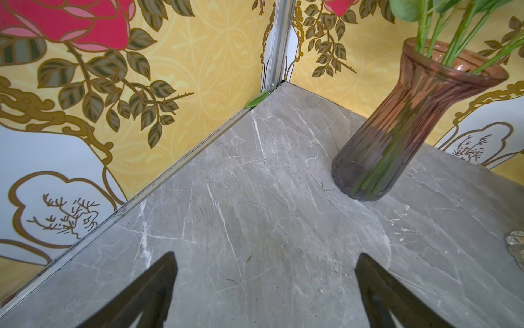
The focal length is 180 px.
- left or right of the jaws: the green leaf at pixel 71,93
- Relative to the end effector, the green leaf at pixel 71,93 falls on the left.
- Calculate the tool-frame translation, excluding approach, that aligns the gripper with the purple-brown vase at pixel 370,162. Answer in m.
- To center the purple-brown vase at pixel 370,162 on the tool axis, the gripper moves 0.159 m to the right and 0.038 m down.
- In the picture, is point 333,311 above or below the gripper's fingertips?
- Point 333,311 appears below the gripper's fingertips in the picture.
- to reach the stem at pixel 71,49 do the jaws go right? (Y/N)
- N
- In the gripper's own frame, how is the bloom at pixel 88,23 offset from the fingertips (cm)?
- Using the gripper's own axes, the move from the fingertips to the bloom at pixel 88,23 is 17.6 cm to the left, 11.9 cm up and 15.9 cm forward.
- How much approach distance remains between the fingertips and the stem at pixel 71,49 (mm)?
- To be level with the stem at pixel 71,49, the gripper must still advance 146 mm.
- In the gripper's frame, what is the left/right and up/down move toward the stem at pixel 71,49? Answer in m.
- In the tool frame, pointing the fingers straight at the stem at pixel 71,49 calls for a shift of 0.191 m to the left and 0.097 m up.
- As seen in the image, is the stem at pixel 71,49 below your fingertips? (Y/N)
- N.
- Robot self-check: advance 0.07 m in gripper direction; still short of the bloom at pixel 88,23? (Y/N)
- Y
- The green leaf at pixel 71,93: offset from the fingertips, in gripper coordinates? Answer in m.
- Using the gripper's own axes, the move from the fingertips to the green leaf at pixel 71,93 is 0.206 m to the left, 0.058 m up and 0.143 m forward.
